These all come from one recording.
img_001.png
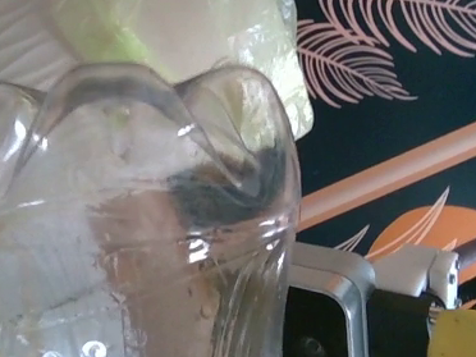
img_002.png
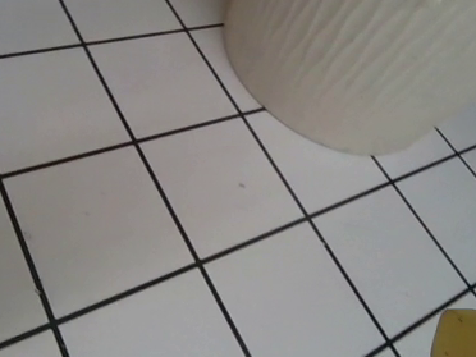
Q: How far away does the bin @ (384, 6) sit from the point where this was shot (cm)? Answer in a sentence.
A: Its depth is about 31.9 cm.
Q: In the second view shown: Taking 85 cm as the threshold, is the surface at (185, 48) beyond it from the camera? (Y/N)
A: N
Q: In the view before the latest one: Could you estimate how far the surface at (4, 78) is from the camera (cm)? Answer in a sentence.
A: It's about 30.2 cm away.
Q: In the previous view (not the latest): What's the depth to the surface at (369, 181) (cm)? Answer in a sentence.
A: It's 73.7 cm away.
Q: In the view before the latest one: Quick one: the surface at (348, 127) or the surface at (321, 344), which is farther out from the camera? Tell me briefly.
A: The surface at (348, 127).
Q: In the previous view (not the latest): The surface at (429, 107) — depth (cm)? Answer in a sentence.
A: The camera is 73.2 cm from the surface at (429, 107).
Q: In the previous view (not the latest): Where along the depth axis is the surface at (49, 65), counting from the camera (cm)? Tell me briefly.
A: Maybe 29.8 cm.
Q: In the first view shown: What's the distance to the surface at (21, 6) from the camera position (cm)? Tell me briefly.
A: Depth: 29.7 cm.
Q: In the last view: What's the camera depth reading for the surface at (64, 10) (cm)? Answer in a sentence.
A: I'd say 40.6 cm.
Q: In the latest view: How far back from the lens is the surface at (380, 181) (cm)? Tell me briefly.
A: 44.4 cm, roughly.
